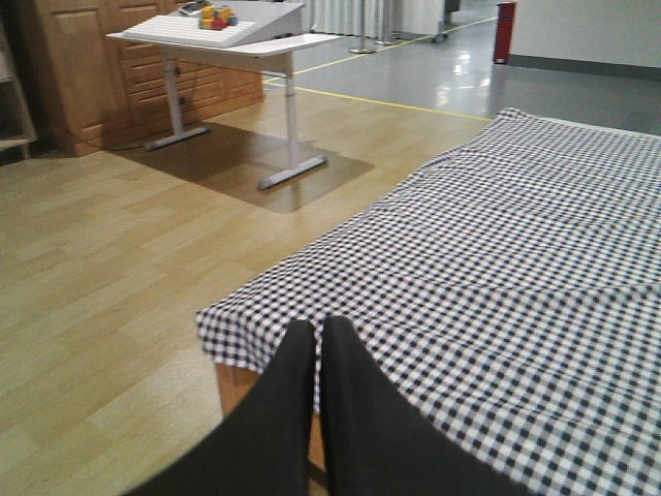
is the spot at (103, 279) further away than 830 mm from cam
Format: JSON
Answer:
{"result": true}
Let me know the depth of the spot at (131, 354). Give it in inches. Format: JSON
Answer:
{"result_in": 59.8}
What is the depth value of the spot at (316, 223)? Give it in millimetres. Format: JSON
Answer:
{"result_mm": 2246}
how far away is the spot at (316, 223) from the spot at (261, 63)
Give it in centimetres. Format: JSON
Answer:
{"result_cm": 82.0}
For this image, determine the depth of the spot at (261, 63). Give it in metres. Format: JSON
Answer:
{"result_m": 2.423}
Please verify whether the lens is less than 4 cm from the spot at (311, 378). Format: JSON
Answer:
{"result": false}
